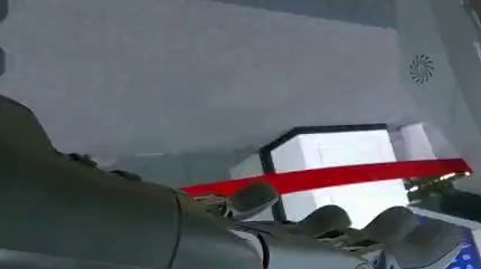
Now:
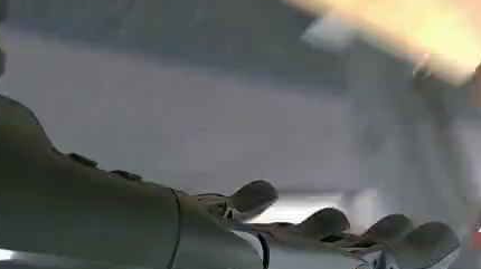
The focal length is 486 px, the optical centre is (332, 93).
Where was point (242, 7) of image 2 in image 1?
out of view
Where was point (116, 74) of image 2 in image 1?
[165, 19]
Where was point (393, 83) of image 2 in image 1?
[442, 11]
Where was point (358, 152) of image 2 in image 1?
[409, 84]
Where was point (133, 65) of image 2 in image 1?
[181, 9]
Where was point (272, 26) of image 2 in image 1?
out of view
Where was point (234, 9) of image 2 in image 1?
out of view
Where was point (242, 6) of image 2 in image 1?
out of view
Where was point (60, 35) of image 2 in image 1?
out of view
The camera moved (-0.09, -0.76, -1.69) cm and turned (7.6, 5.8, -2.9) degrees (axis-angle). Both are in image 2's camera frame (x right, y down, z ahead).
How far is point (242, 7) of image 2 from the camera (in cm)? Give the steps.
Same point in image 1: out of view, so can't triangulate
Depth ≈ 157.1 cm
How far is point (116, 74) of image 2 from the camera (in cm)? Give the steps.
Same point in image 1: (165, 19)
Lens distortion: small
Without the rotation = (165, 19) rotated by (-7.6, -5.8, 2.9) degrees = (113, 73)
Disparity in x = 113 - 116 = -3 px, too small to triangulate
Depth ≈ 168.7 cm
